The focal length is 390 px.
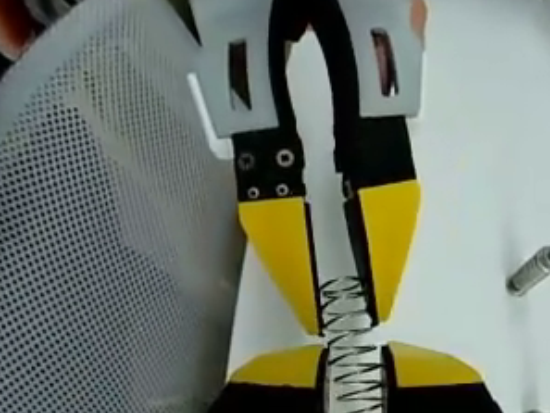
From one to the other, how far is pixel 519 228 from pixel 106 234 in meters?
0.279

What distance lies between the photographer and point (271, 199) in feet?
0.403

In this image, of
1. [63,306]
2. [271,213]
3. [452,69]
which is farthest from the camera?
[452,69]

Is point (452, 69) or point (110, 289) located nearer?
point (110, 289)

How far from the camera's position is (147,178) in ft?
0.819

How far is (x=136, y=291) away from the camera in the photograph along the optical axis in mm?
239

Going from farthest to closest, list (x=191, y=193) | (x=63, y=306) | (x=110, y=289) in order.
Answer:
(x=191, y=193) → (x=110, y=289) → (x=63, y=306)

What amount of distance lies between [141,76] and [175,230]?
4.18 inches

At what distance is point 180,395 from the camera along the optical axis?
23.9 cm

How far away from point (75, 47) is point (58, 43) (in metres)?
0.011

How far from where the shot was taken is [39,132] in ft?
0.590

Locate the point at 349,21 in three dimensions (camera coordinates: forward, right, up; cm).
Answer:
(12.5, 2.4, 6.5)

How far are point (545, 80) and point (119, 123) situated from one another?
1.258ft

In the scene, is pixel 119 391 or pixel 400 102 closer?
pixel 400 102

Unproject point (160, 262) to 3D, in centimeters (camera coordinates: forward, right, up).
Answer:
(25.8, -7.9, -3.8)

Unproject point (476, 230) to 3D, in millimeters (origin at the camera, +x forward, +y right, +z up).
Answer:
(252, 142, -19)

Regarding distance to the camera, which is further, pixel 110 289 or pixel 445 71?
pixel 445 71

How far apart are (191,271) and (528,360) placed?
239 millimetres

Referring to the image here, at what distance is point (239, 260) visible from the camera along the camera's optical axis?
0.292 m

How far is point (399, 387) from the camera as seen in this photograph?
0.272 ft

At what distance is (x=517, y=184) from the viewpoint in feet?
0.861

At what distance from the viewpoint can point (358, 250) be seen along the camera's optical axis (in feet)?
0.434

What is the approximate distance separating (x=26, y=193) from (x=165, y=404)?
0.509 ft
